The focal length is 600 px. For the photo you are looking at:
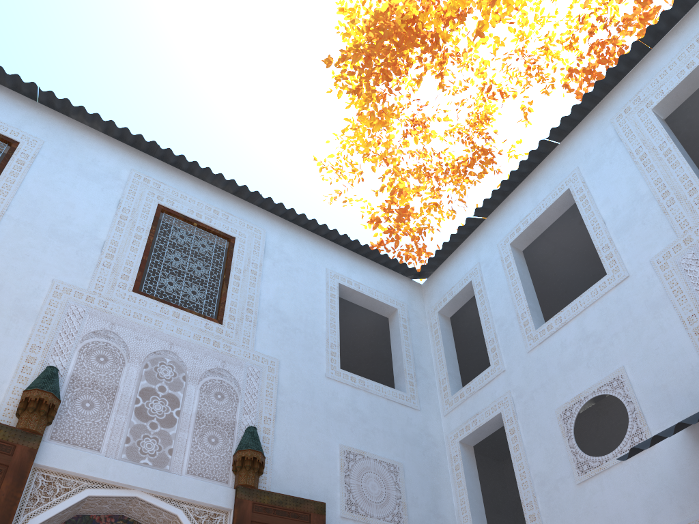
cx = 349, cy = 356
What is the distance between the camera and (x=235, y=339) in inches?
168

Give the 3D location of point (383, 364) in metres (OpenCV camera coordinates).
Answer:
(0.40, 0.10, 7.07)

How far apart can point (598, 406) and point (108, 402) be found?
633 cm

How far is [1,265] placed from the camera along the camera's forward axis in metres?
3.58

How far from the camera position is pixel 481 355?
6984mm

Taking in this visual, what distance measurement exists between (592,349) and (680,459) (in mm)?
965

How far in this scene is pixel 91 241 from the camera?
406 centimetres

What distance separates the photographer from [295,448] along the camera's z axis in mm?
4015

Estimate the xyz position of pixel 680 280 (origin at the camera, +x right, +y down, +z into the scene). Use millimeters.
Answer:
(1929, -445, 3480)

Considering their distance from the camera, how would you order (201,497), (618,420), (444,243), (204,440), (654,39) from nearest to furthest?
(201,497) < (204,440) < (654,39) < (444,243) < (618,420)

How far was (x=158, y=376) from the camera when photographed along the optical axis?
3.73 meters

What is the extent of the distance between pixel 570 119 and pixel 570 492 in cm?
299

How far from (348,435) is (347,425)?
0.09 metres

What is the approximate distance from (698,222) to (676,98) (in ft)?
3.72

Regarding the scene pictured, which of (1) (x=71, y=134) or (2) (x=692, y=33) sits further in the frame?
(1) (x=71, y=134)

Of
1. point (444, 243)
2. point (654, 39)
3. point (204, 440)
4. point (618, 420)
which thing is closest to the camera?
point (204, 440)

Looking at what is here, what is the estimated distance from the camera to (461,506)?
4.46m

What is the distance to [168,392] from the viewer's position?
3706 millimetres

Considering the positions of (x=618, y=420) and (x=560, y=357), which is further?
(x=618, y=420)

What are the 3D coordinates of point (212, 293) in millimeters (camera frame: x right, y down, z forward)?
(-1398, -648, 6106)

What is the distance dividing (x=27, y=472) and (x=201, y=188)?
290 centimetres

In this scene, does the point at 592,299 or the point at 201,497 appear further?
the point at 592,299

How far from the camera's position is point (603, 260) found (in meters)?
4.05
